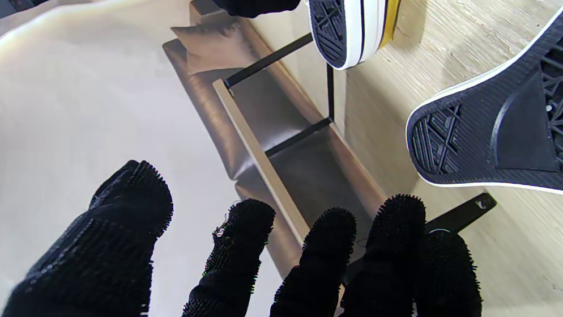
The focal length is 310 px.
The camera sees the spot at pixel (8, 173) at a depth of 58.5 centimeters.
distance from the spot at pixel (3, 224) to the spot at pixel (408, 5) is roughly 73.3 centimeters
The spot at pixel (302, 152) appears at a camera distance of 60.0 centimeters.
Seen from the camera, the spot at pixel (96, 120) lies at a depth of 63.9 centimeters.
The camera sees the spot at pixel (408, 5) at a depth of 26.5 centimeters.
